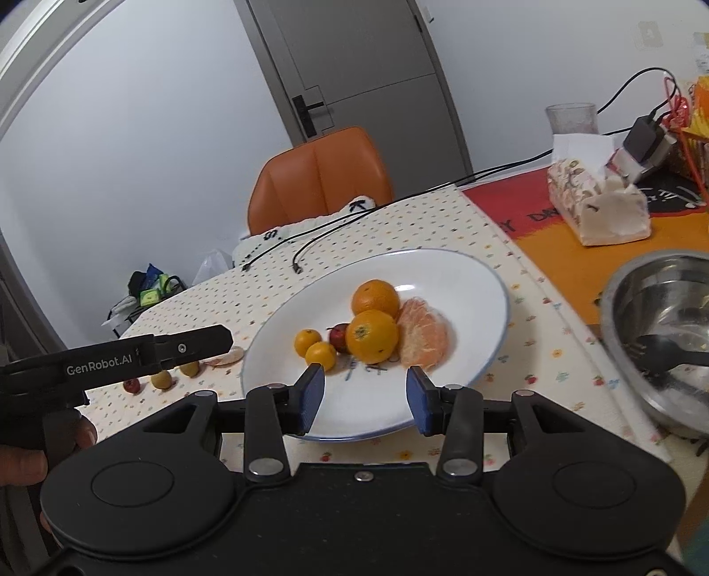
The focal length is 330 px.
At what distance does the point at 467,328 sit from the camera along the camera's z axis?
23.1cm

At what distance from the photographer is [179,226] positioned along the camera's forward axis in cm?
173.3

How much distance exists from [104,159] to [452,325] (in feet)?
7.316

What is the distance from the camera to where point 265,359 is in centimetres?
26.3

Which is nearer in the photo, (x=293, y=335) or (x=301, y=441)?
(x=301, y=441)

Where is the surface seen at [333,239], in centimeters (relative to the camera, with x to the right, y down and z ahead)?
(-5.2, -8.8, 54.2)

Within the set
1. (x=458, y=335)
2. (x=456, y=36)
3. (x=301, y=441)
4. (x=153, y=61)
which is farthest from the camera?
(x=153, y=61)

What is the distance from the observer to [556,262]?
0.924 ft

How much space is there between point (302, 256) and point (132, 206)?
1794mm

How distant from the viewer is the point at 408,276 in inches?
11.91

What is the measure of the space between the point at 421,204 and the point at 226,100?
59.17 inches

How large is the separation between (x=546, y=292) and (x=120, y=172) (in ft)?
7.197

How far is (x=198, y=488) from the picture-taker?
4.6 centimetres

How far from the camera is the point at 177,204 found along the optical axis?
1.669 metres

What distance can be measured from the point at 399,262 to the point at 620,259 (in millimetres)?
219

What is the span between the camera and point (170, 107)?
1.389 meters

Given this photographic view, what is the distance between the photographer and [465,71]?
120.4cm

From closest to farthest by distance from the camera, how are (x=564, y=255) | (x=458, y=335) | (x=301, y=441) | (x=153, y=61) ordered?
1. (x=301, y=441)
2. (x=458, y=335)
3. (x=564, y=255)
4. (x=153, y=61)

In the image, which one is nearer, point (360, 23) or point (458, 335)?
point (458, 335)

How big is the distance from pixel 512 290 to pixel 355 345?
0.141m

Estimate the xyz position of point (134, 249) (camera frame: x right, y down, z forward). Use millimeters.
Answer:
(-1492, -277, 1755)

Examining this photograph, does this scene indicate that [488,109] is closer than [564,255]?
No

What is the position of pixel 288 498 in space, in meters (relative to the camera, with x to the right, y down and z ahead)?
(-0.013, 0.036, 0.048)
